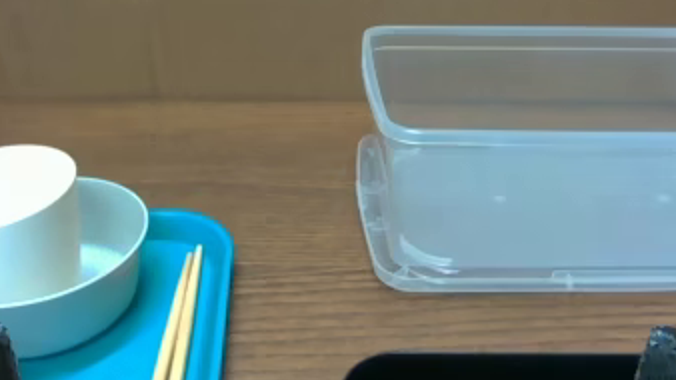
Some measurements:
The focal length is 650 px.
How far does the camera sit from the surface at <267, 213>? Tell me briefly.
=> 466 mm from the camera.
Tell me the depth offset from the surface at <27, 311> to the surface at <215, 163>. Answer in a sentence.
=> Depth difference is 213 mm.
Which sits closer to the camera, the surface at <117, 295> or the surface at <545, 371>, in this frame? Answer in a sentence.
=> The surface at <545, 371> is in front.
Depth reading at the surface at <19, 131>? Tell me briefly.
=> About 570 mm.
In this picture, how far from the camera is the surface at <495, 41>? Tell me briefly.
=> 484 mm, roughly.
Measure the straight-line distance from the surface at <215, 163> to the surface at <545, 371>. Tell me briefly.
=> Straight line: 321 mm.
Can you measure the surface at <19, 131> to the surface at <27, 311>? Tell me briefly.
=> 310 mm or so.
